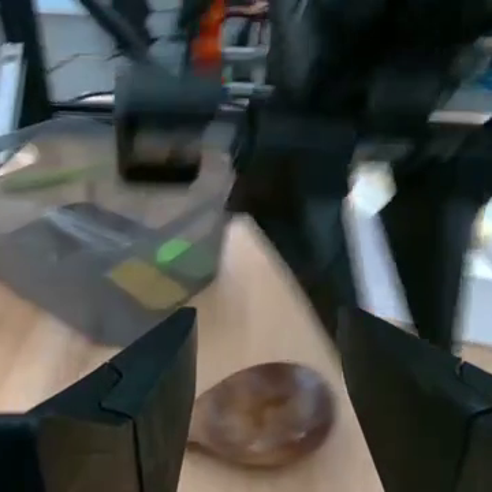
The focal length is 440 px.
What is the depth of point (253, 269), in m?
0.35
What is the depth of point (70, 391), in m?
0.06
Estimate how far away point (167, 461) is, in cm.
7.6
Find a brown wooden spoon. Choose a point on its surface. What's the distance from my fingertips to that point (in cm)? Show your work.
Where the fingertips would meet: pixel (266, 323), depth ≈ 10.9 cm
Brown wooden spoon: pixel (263, 417), depth ≈ 21.1 cm
Ahead = object depth - fingertip depth = 21.1 - 10.9 = 10.2 cm
Right of the fingertips ≈ 0.8 cm
Down from the fingertips ≈ 6.3 cm
Straight-line distance = √(ahead² + right² + down²) = √(10.2² + 0.8² + 6.3²) = 12.0 cm
